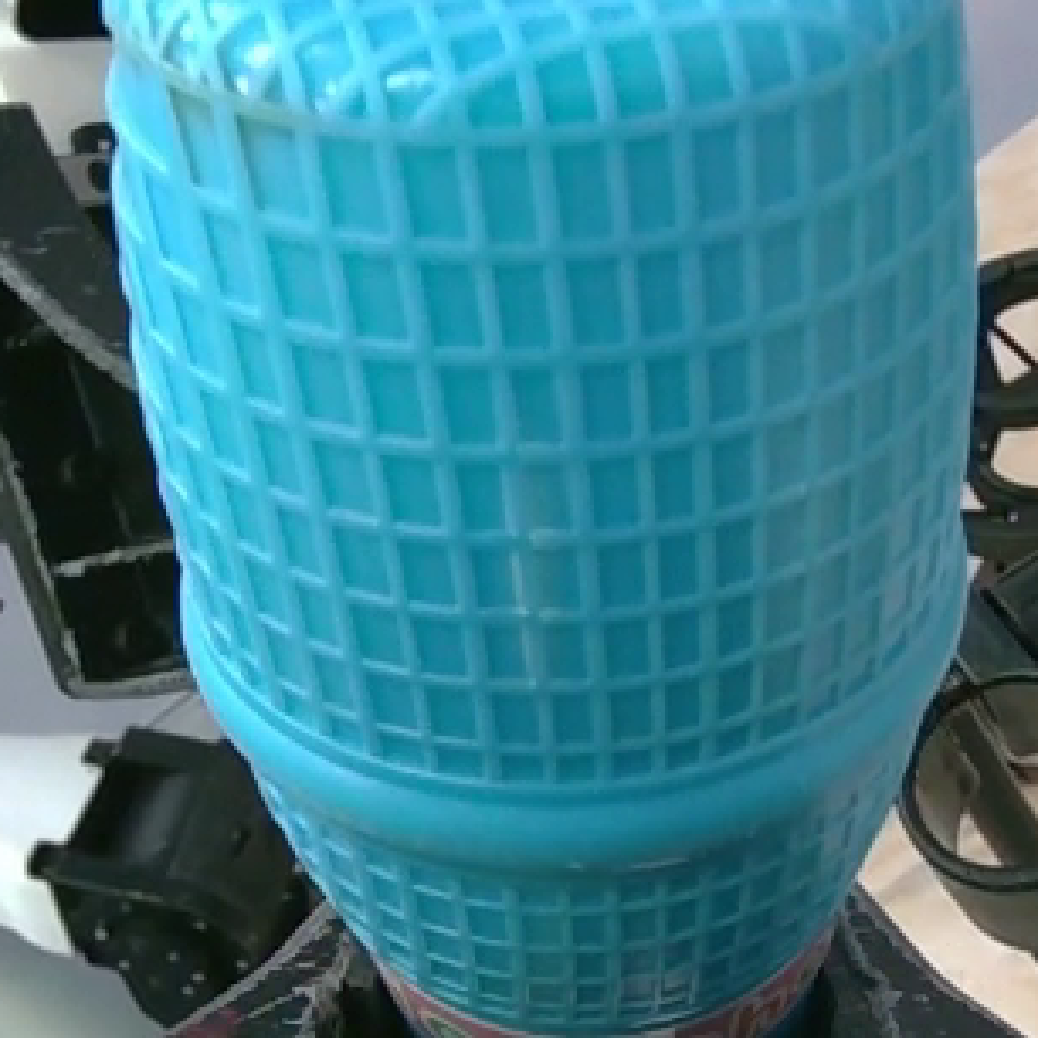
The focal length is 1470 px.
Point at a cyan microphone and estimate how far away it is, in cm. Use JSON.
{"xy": [547, 110], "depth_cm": 5.8}
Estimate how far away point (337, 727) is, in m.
0.077
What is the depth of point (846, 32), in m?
0.062
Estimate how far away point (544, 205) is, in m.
0.060
